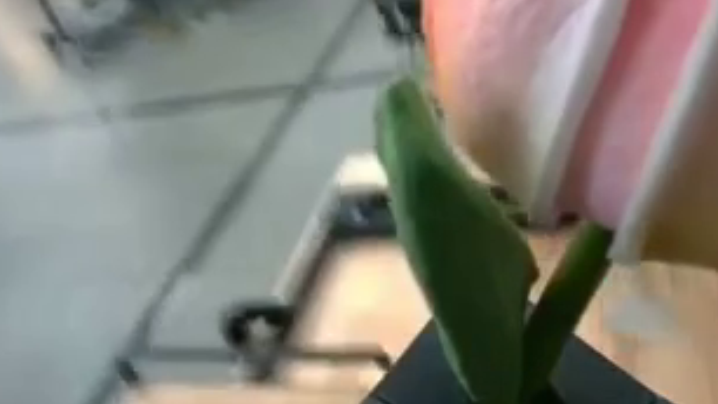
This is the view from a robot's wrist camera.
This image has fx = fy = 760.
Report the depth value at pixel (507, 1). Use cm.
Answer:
From where the picture was taken, pixel (507, 1) is about 7.1 cm away.
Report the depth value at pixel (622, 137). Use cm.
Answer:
From where the picture was taken, pixel (622, 137) is about 6.8 cm away.
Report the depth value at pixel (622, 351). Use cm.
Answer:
From where the picture was taken, pixel (622, 351) is about 71.9 cm away.
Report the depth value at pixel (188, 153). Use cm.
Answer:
From where the picture was taken, pixel (188, 153) is about 317.5 cm away.
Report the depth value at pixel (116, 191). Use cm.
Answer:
From where the picture was taken, pixel (116, 191) is about 303.8 cm away.
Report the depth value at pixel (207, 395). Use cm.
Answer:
From where the picture was taken, pixel (207, 395) is about 59.3 cm away.
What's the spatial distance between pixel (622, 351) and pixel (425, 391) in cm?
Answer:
As the crow flies, pixel (622, 351) to pixel (425, 391) is 70.1 cm.
